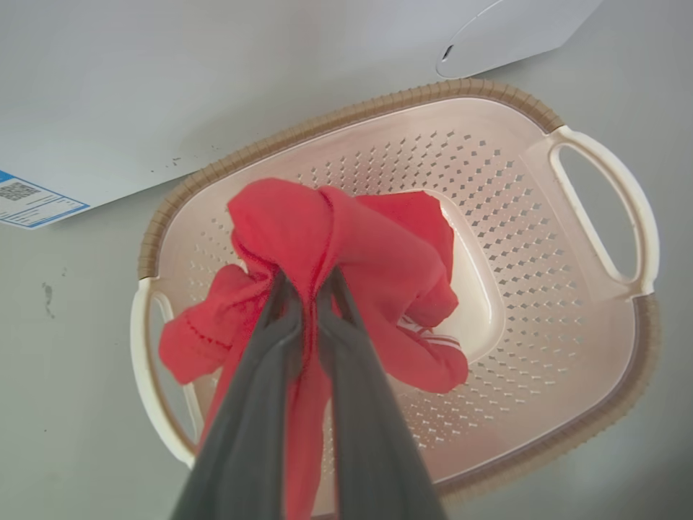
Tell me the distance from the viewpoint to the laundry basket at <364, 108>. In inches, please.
9.5 inches
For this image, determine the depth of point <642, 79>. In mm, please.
414 millimeters
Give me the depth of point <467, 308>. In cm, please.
37.2 centimeters
